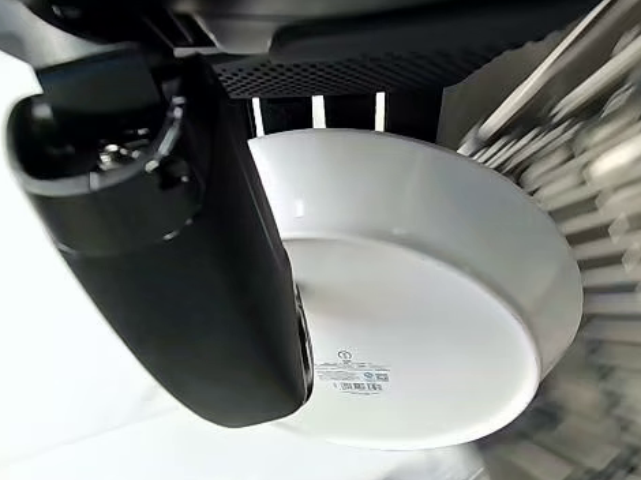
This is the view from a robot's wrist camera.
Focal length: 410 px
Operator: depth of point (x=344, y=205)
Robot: 10.7 centimeters
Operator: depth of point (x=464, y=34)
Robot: 5.8 centimeters
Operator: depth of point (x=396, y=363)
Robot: 14.7 centimeters
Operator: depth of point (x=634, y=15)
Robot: 12.5 centimeters
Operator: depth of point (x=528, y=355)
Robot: 13.0 centimeters
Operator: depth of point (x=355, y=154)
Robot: 11.0 centimeters
